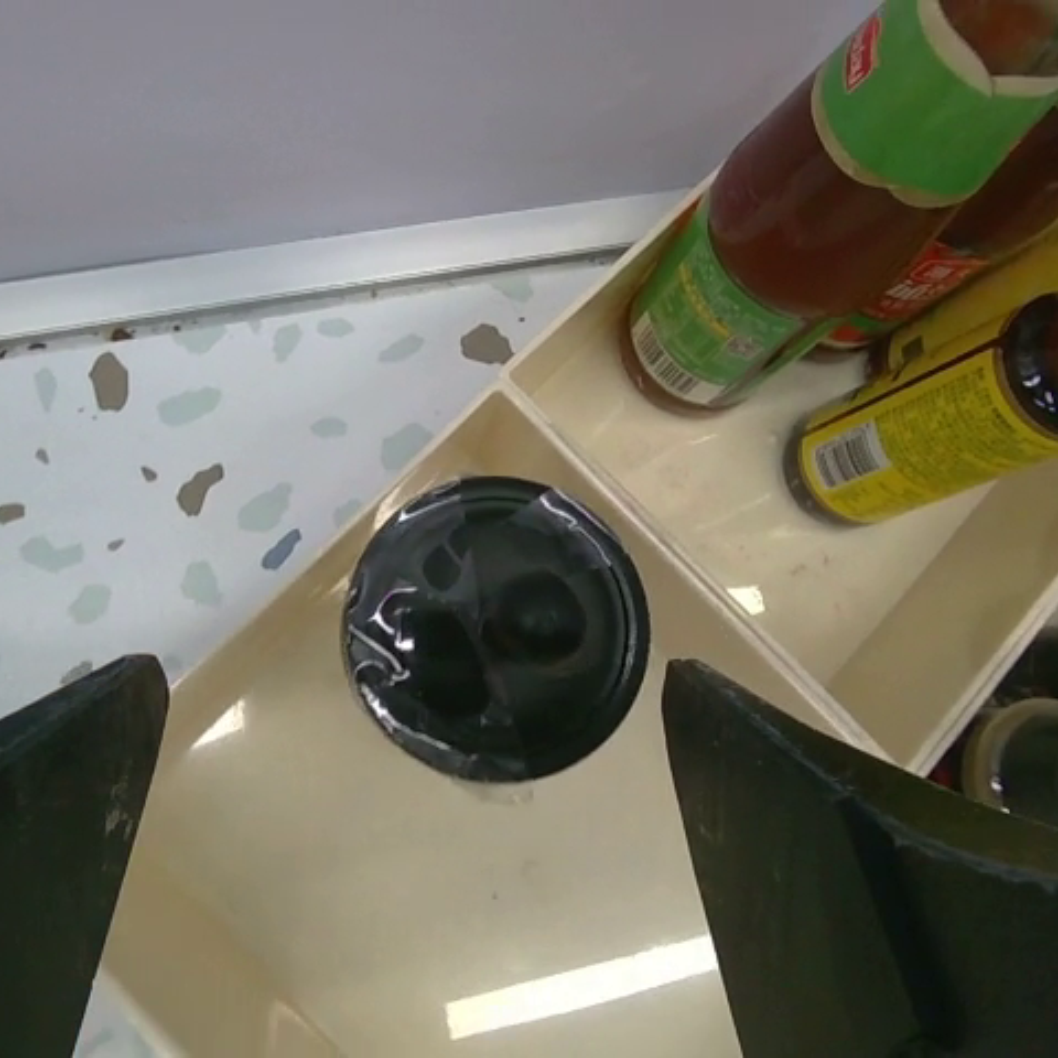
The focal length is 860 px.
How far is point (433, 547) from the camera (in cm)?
17.0
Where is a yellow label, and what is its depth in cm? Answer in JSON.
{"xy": [922, 435], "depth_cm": 23.3}
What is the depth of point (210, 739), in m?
0.269
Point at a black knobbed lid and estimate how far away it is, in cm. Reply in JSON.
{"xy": [497, 629], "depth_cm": 16.8}
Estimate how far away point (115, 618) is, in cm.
27.3
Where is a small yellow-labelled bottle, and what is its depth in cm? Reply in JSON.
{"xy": [1045, 380], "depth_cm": 19.7}
